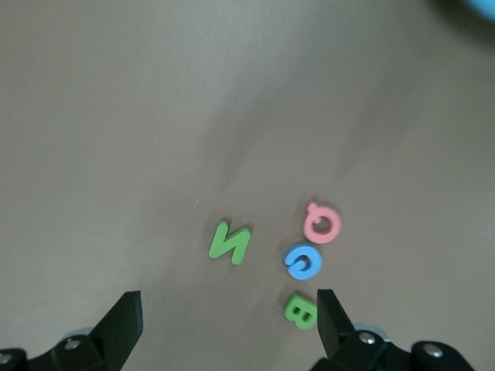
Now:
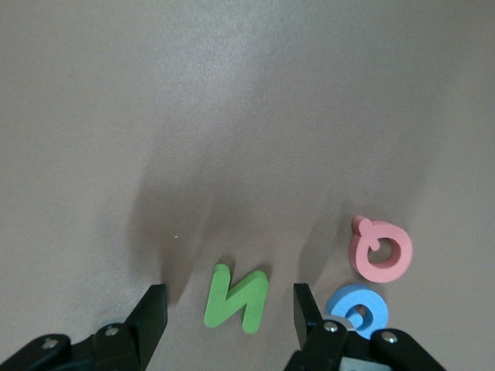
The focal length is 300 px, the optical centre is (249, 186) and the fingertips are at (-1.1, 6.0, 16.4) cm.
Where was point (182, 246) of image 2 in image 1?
[200, 207]
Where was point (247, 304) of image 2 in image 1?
[236, 246]
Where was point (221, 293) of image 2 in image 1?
[221, 238]
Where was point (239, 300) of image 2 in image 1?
[231, 243]
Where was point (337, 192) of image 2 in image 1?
[299, 185]
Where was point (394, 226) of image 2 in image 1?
[332, 209]
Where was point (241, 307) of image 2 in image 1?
[232, 248]
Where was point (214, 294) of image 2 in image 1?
[217, 238]
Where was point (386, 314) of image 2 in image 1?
[320, 263]
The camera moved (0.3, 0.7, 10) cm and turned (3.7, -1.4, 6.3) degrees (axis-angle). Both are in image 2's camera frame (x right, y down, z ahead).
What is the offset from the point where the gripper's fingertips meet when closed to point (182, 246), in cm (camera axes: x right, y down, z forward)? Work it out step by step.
Same point in image 1: (200, 207)
Lens distortion: small
Corrected for the turn = (200, 207) rotated by (-3.7, 1.4, -6.3) degrees = (211, 231)
Shift in x = 211 - 182 = 29 px
Pixels from centre = 211 - 249 = -38 px
Depth = (focal length × move right - pixels from centre × move ahead) / shift = (300 × 0.3 - (-38) × 10) / 29 = (90 - (-380)) / 29 = 470 / 29 = 16.2 cm
Right of the camera = (x - centre x) × depth / focal length = (182 - 249) × 16.2 / 300 = -3.6 cm
Down from the camera = (y - centre y) × depth / focal length = (246 - 186) × 16.2 / 300 = 3.2 cm
From the fingertips = (right, down, depth) - fingertips = (-3.6, 3.2, 16.2) - (-1.1, 6.0, 16.4) = (-2.5, -2.8, -0.2) cm
Between the fingers? no
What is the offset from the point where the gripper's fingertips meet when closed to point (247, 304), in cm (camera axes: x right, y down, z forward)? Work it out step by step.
Same point in image 1: (236, 246)
Lens distortion: small
Corrected for the turn = (236, 246) rotated by (-3.7, 1.4, -6.3) degrees = (251, 267)
Shift in y = 267 - 304 = -37 px
Pixels from centre = 267 - 186 = 81 px
Depth = (focal length × move down - pixels from centre × move ahead) / shift = (300 × 0.7 - 81 × 10) / (-37) = (210 - 810) / (-37) = -600 / (-37) = 16.2 cm
Right of the camera = (x - centre x) × depth / focal length = (247 - 249) × 16.2 / 300 = -0.1 cm
Down from the camera = (y - centre y) × depth / focal length = (304 - 186) × 16.2 / 300 = 6.4 cm
From the fingertips = (right, down, depth) - fingertips = (-0.1, 6.4, 16.2) - (-1.1, 6.0, 16.4) = (1.0, 0.4, -0.2) cm
Between the fingers? yes
